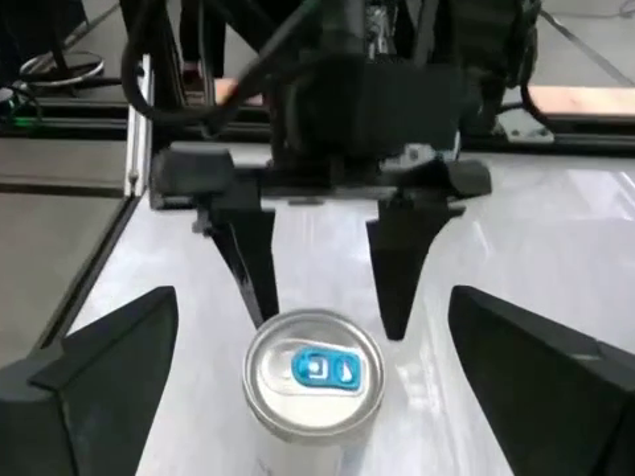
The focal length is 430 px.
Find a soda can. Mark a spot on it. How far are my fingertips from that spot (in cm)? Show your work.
Where the fingertips would meet: at (318, 309), depth ≈ 10.9 cm
Soda can: at (314, 384), depth ≈ 15.4 cm
Forward = object depth - fingertip depth = 15.4 - 10.9 = 4.5 cm
Right of the fingertips ≈ 0.3 cm
Down from the fingertips ≈ 3.5 cm
Total distance = √(forward² + right² + down²) = √(4.5² + 0.3² + 3.5²) = 5.7 cm
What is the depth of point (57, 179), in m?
1.850
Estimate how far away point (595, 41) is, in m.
2.789
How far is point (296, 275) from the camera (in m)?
0.371
